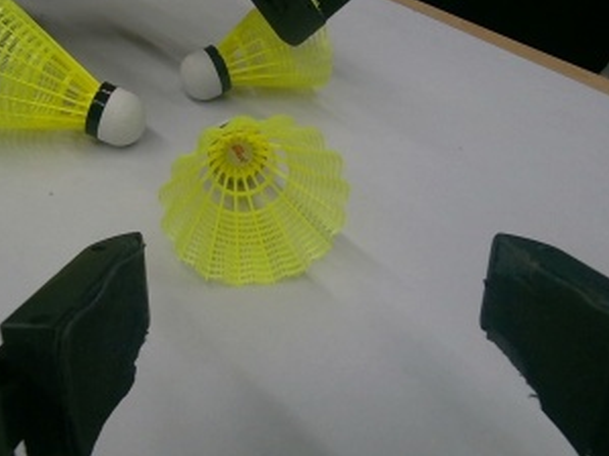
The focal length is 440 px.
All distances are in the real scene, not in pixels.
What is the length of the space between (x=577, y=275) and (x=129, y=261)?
0.261 feet

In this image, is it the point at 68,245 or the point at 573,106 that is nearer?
the point at 68,245

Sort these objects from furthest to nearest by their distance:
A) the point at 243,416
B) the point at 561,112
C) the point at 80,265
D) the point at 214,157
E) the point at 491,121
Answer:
the point at 561,112 → the point at 491,121 → the point at 214,157 → the point at 243,416 → the point at 80,265

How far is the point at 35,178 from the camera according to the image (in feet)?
0.617

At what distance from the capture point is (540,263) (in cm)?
8.3

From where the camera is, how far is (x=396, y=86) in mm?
307

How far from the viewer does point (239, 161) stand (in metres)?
0.196

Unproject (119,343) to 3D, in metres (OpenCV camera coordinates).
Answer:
(-0.033, 0.020, 0.076)

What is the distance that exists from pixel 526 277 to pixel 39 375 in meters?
0.083

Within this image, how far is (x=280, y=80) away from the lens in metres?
0.260

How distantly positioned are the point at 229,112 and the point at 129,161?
0.224ft

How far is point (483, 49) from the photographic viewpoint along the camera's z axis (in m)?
0.382

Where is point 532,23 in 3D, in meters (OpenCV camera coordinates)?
(0.745, -0.672, 1.493)

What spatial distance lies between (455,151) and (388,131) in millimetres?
40

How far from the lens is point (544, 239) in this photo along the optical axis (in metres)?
0.217

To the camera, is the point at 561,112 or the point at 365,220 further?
the point at 561,112

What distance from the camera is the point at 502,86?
334 millimetres

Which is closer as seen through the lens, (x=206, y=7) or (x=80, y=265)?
(x=80, y=265)

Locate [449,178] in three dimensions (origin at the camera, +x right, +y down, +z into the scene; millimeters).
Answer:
(76, -26, 239)

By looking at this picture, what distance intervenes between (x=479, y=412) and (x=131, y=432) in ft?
0.358

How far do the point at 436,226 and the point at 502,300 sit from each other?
120 millimetres

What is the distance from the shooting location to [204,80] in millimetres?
241

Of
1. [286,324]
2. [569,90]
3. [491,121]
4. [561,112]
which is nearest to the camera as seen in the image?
[286,324]
